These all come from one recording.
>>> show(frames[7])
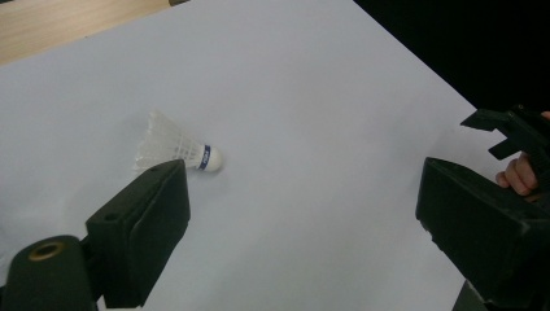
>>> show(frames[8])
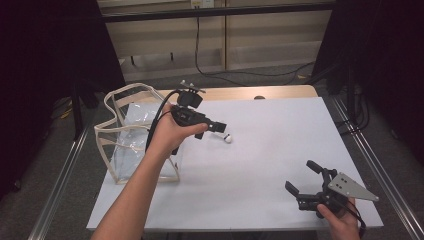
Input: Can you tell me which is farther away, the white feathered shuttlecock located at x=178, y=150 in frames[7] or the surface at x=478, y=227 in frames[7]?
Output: The white feathered shuttlecock located at x=178, y=150 in frames[7]
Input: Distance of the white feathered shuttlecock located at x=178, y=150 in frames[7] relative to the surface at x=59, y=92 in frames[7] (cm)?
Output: ~14.5 cm
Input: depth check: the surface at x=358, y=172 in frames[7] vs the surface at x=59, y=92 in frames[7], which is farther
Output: The surface at x=358, y=172 in frames[7]
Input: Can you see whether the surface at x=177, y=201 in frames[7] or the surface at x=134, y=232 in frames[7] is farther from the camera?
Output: The surface at x=177, y=201 in frames[7]
